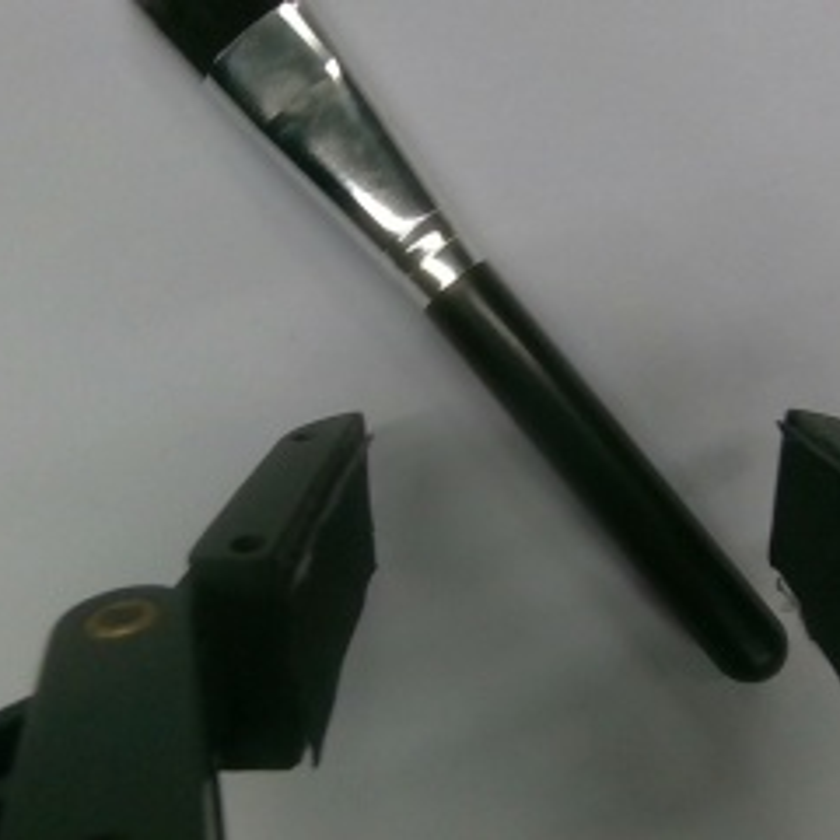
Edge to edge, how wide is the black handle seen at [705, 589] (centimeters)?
1 centimeter
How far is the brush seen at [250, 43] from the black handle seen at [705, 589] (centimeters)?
10 centimeters
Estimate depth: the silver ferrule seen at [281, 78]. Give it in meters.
0.11 meters
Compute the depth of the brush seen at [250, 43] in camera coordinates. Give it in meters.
0.11 meters
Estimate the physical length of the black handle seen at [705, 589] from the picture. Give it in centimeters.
7 centimeters
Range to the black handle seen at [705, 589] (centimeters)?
11 centimeters
